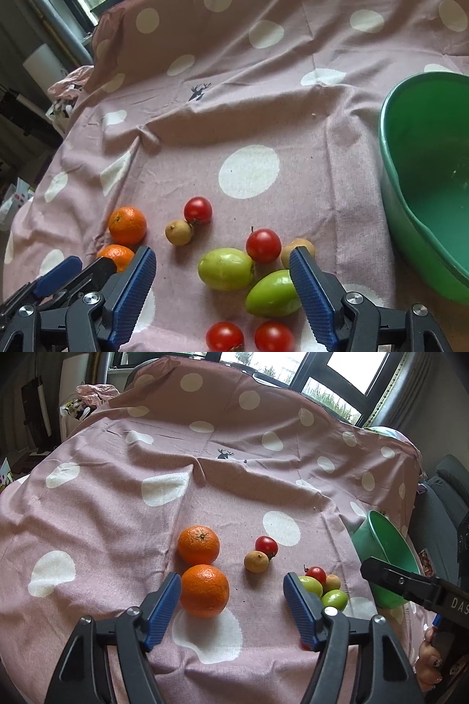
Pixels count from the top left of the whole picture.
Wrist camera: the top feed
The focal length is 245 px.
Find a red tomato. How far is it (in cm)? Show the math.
Location: (263, 245)
Edges: (252, 232), (276, 260)
Size in the image = √((276 − 252)² + (260 − 232)²) = 37 px
Real size ≈ 3.0 cm
Depth = focal length × real size / size in the image = 245 × 3.0 / 37 = 19.9 cm
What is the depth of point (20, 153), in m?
1.586
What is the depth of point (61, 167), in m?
0.429
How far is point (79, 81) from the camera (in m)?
0.632
